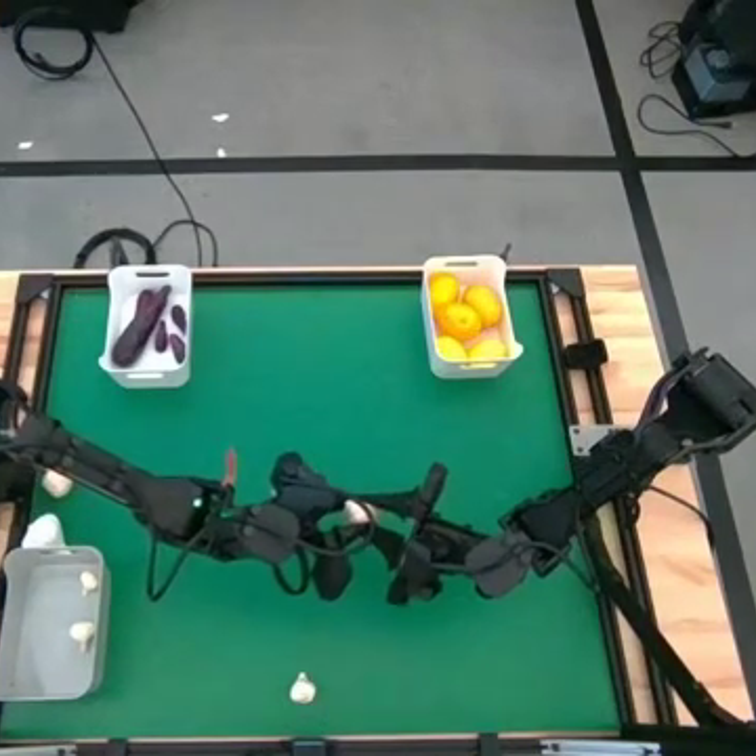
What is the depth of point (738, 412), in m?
0.660
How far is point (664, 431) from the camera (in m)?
0.679
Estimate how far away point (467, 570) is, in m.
0.802
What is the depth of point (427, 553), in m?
0.761
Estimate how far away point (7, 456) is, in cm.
67.4
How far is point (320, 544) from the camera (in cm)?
80.5
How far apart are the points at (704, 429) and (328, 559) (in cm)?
42.8
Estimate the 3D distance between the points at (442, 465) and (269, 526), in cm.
25.0
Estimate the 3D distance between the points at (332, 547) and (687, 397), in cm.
41.6
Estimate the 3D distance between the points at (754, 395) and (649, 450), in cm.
11.2
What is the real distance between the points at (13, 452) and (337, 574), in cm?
37.0
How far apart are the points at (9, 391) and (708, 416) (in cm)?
71.8
